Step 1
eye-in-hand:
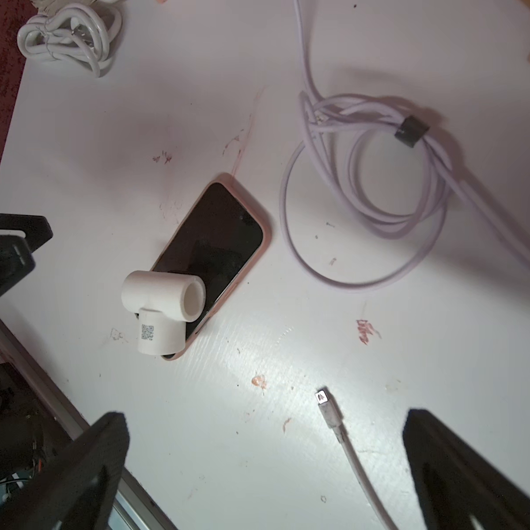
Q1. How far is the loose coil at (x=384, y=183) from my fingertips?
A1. 16.7 centimeters

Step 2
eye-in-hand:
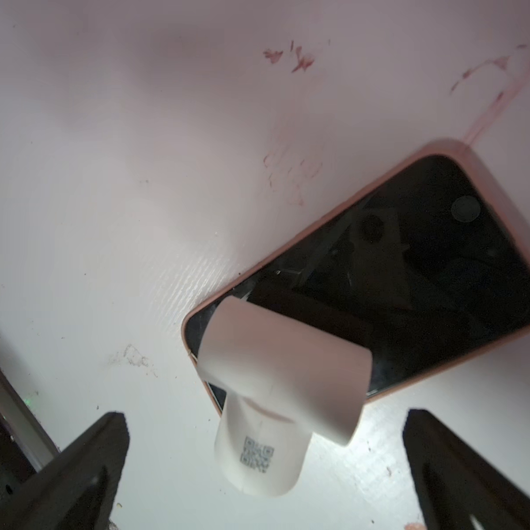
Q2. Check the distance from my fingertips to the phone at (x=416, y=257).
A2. 8.5 centimeters

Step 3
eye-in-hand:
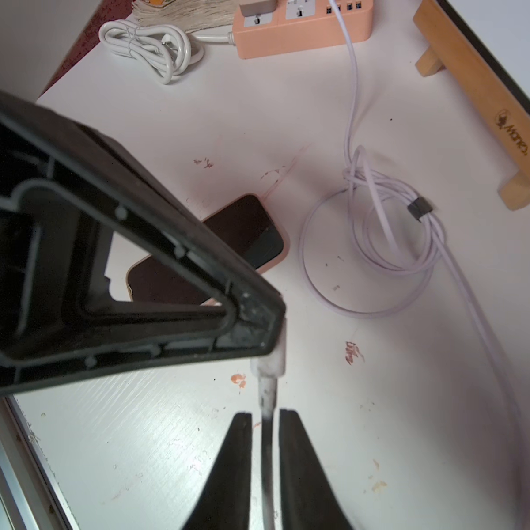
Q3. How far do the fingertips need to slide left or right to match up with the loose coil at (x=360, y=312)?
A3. 7.9 centimeters to the right

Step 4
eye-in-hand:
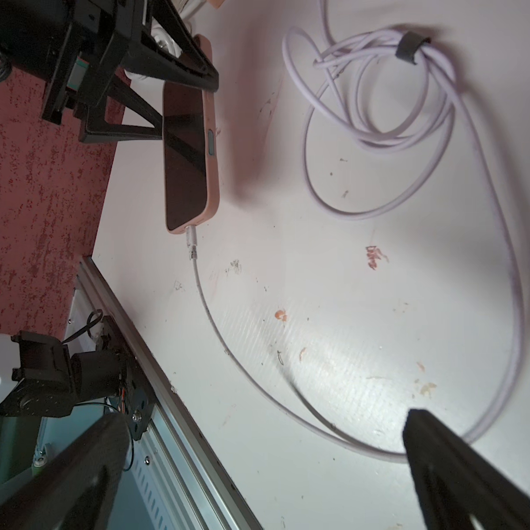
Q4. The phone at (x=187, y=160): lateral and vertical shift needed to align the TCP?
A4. 6.3 centimeters to the left, then 4.7 centimeters up

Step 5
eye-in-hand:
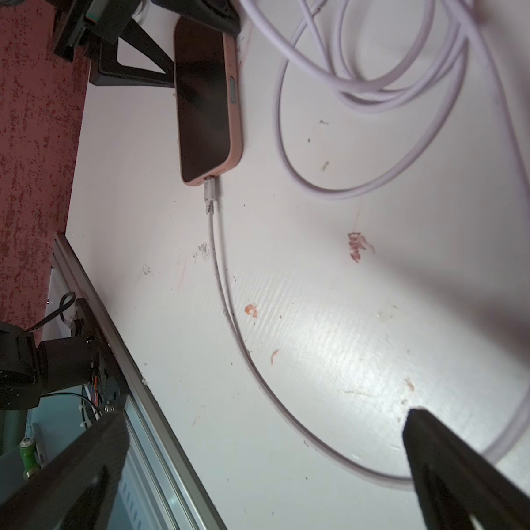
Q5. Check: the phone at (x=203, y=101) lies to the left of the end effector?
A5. yes

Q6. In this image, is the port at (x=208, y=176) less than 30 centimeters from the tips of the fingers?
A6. yes

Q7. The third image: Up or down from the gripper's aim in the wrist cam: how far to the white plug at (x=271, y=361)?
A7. 2.3 centimeters up

